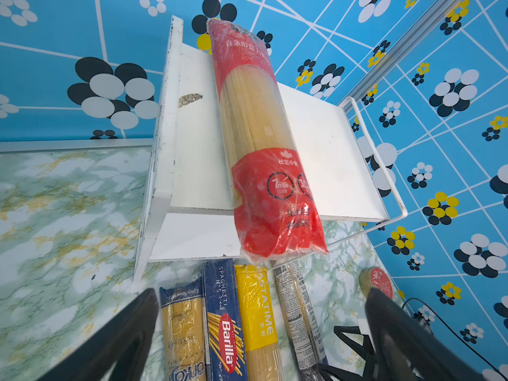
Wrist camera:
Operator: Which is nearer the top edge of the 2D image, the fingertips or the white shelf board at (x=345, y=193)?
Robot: The white shelf board at (x=345, y=193).
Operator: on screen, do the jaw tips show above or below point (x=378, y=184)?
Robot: Below.
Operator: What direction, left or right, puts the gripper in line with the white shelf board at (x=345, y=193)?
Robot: Right.
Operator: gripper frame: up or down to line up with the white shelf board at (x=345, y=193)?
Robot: Down.
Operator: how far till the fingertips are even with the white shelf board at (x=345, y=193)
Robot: 17.1 cm.
